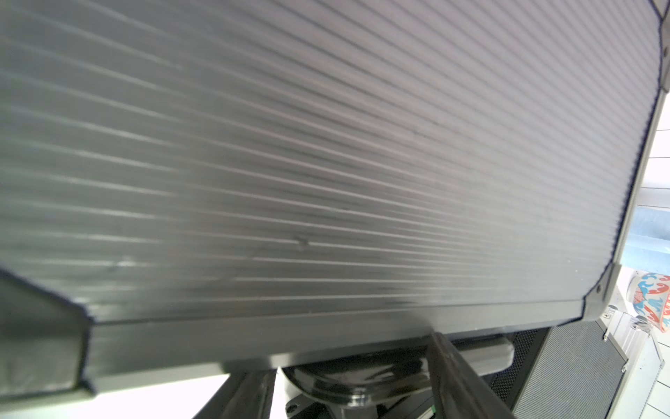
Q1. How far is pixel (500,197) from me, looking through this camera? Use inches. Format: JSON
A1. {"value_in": 3.6}

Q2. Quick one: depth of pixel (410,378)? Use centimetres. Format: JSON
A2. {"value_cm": 9.4}

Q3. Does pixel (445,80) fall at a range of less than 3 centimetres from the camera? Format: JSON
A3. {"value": false}

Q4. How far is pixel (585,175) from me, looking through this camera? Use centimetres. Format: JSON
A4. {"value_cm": 10.6}

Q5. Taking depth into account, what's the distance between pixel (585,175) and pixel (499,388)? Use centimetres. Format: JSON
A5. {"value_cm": 21.4}

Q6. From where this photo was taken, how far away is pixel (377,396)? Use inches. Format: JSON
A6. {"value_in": 3.5}

